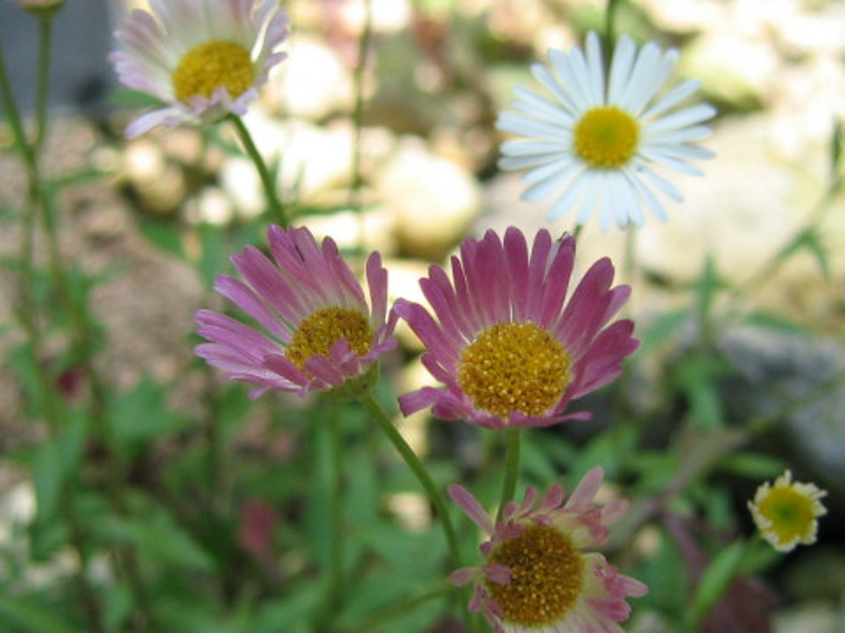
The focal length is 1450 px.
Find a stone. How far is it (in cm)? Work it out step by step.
Position in the image: (428, 199)
Edge pixels: (404, 139), (448, 250)
Size in pixels = √((448 − 404)² + (250 − 139)²) = 119 px
Physical size ≈ 2.6 cm
Distance from the camera = focal length × physical size / size in pixels = 1450 × 2.6 / 119 = 31.7 cm
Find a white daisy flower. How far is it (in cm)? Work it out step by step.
Position in the image: (604, 132)
Edge pixels: (500, 159), (713, 108)
Size in pixels = √((713 − 500)² + (159 − 108)²) = 219 px
Physical size ≈ 2.0 cm
Distance from the camera = focal length × physical size / size in pixels = 1450 × 2.0 / 219 = 13.2 cm
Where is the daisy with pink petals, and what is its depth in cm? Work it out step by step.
Position in the image: (516, 333)
Edge pixels: (400, 398), (627, 298)
Size in pixels = √((627 − 400)² + (398 − 298)²) = 248 px
Physical size ≈ 2.0 cm
Distance from the camera = focal length × physical size / size in pixels = 1450 × 2.0 / 248 = 11.7 cm
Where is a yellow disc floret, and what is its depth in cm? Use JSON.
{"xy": [514, 370], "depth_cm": 11.8}
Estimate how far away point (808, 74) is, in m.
0.345
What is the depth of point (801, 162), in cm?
29.3
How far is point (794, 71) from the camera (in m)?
0.350
